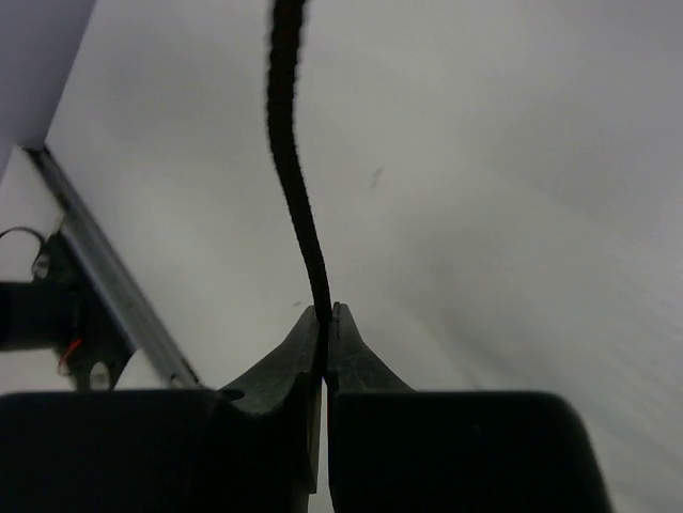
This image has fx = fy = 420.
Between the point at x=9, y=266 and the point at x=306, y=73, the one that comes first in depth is the point at x=306, y=73.
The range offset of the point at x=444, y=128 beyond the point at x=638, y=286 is 0.051 m.
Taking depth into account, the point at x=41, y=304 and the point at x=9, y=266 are 0.211 m apart.
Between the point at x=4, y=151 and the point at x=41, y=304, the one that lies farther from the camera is the point at x=4, y=151.
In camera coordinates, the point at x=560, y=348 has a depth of 0.168 m.
